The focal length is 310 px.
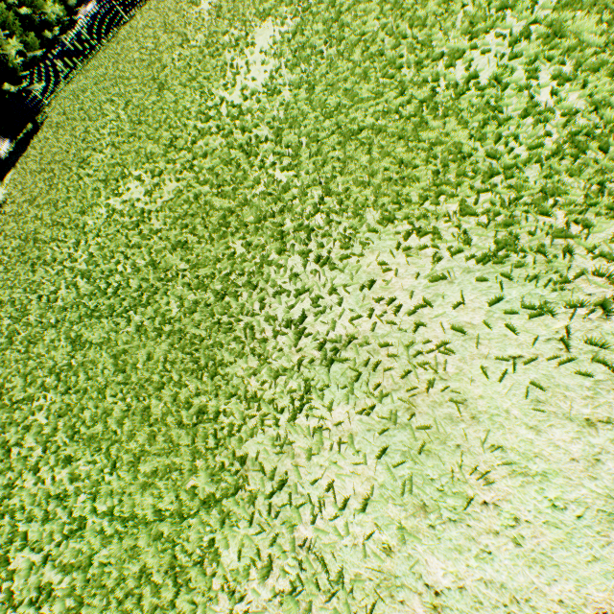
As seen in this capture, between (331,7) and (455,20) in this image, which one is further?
(331,7)

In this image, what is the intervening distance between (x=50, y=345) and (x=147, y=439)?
3.32 m

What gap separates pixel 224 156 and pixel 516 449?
5.26 meters

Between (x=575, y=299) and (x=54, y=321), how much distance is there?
23.5 feet

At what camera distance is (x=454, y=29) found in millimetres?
3613

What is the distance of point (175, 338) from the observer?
3596 mm

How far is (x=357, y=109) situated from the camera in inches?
152

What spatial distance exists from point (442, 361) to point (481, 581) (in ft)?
3.95

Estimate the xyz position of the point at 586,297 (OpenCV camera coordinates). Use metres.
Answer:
(1.76, -0.06, 1.93)

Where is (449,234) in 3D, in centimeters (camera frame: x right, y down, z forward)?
(119, -60, 255)

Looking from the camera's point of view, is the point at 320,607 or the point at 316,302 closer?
the point at 320,607

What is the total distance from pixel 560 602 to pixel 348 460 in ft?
3.98

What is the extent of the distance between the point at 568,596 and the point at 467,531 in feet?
1.48

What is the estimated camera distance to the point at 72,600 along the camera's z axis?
281cm

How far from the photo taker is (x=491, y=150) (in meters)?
2.66

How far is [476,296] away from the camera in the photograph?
2.18 m

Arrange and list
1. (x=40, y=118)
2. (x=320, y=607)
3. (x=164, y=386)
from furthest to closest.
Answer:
(x=40, y=118) > (x=164, y=386) > (x=320, y=607)

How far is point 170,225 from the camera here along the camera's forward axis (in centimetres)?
482

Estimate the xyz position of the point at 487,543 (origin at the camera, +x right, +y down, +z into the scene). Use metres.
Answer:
(0.99, 1.29, 1.68)

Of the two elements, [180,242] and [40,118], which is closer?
[180,242]

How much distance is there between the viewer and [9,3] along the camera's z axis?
68.1ft

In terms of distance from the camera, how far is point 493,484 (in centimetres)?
177

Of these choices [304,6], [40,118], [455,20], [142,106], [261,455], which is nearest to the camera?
[261,455]
